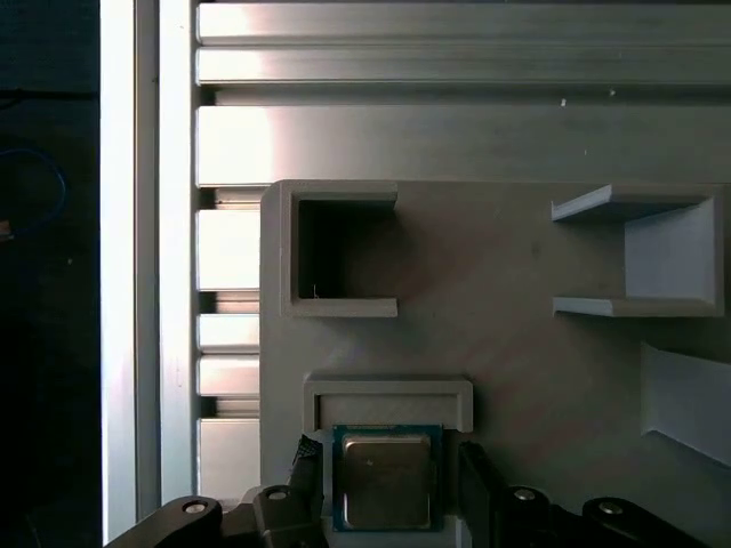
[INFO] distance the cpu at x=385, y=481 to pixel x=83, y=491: 115.9 centimetres.
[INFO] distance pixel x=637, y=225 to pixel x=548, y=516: 10.7 centimetres.
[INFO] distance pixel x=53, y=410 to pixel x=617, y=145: 121.6 centimetres.
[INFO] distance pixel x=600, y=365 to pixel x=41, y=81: 128.0 centimetres.
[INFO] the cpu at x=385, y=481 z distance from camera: 15.1 centimetres.
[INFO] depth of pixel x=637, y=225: 15.9 centimetres.
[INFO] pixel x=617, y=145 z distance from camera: 17.3 centimetres.
